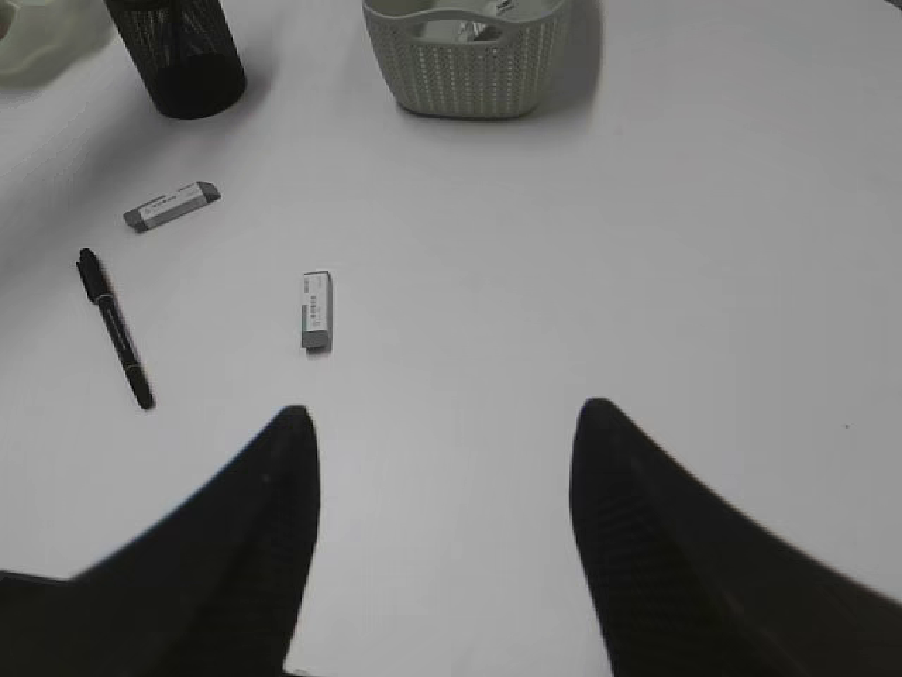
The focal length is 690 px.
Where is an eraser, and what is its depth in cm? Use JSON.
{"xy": [192, 196], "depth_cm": 48.3}
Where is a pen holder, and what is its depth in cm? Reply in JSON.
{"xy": [179, 43], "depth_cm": 51.1}
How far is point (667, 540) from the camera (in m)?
0.078
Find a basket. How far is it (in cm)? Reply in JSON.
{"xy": [493, 76], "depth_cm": 48.6}
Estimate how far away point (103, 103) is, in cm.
56.7
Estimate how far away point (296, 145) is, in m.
0.524
